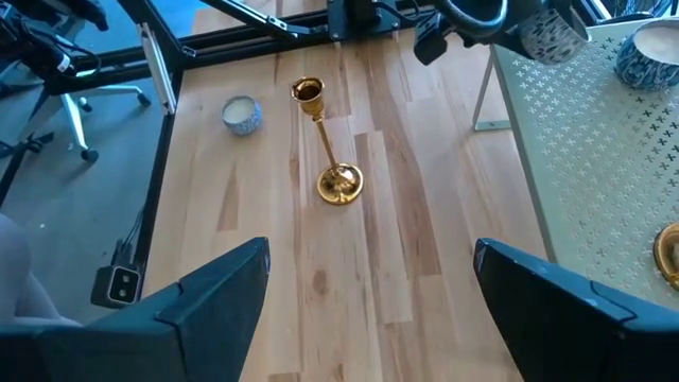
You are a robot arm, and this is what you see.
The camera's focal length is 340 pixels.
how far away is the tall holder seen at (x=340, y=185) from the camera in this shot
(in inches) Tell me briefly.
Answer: Maybe 19.2in.
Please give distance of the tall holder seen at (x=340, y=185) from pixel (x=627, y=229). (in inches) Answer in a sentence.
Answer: I'd say 12.6in.
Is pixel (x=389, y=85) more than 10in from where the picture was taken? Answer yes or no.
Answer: yes
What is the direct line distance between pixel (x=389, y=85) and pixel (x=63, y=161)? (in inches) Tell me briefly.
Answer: Just about 77.2in.
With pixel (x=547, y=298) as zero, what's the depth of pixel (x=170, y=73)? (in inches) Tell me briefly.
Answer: Roughly 22.7in farther from the camera.
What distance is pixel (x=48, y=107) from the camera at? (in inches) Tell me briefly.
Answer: 77.1in from the camera.
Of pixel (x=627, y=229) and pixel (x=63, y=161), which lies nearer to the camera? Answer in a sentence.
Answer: Pixel (x=627, y=229) sits closer.
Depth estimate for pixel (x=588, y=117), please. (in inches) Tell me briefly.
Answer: 12.6in, roughly.
